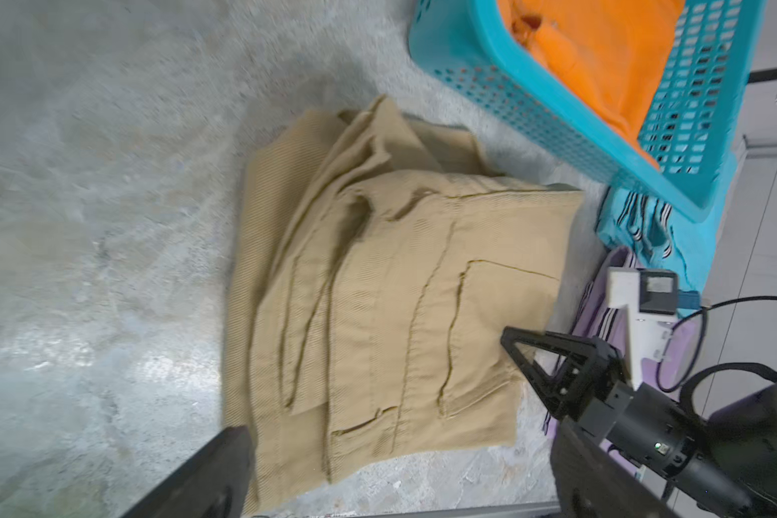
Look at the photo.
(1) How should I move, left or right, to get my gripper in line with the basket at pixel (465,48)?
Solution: right
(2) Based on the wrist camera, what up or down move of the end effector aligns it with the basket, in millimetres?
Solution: 91 up
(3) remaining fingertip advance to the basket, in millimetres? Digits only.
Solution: 143
